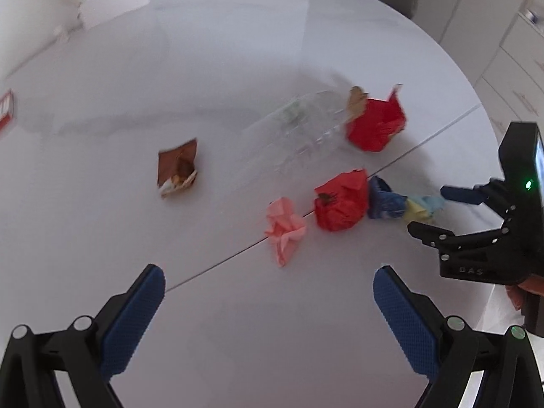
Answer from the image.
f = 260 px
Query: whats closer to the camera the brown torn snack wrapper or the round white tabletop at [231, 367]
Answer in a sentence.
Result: The round white tabletop is nearer.
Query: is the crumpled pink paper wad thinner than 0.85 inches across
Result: No.
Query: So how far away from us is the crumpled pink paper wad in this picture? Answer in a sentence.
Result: It's roughly 9.1 inches from the lens.
